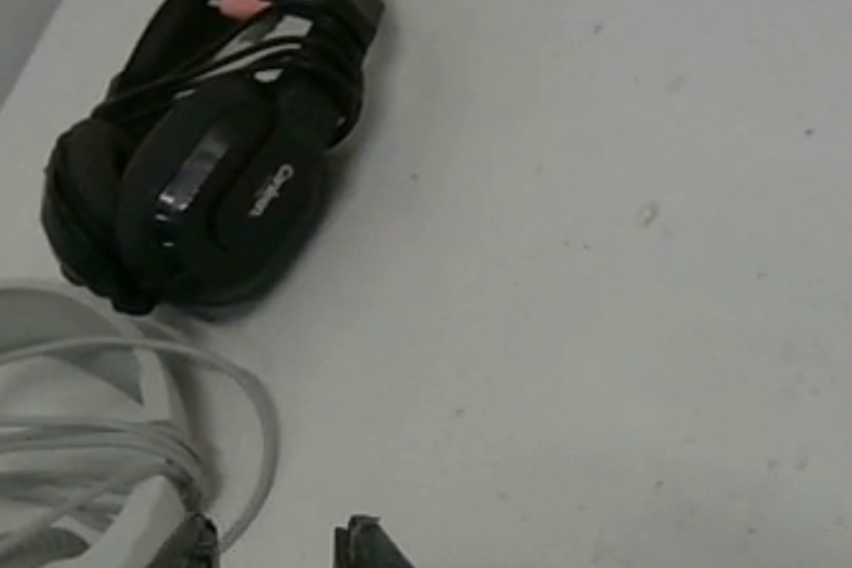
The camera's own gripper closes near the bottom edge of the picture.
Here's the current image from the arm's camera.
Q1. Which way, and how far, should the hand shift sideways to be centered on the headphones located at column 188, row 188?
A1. Something like 3.2 cm to the left.

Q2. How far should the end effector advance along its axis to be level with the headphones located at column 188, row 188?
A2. Approx. 20.9 cm.

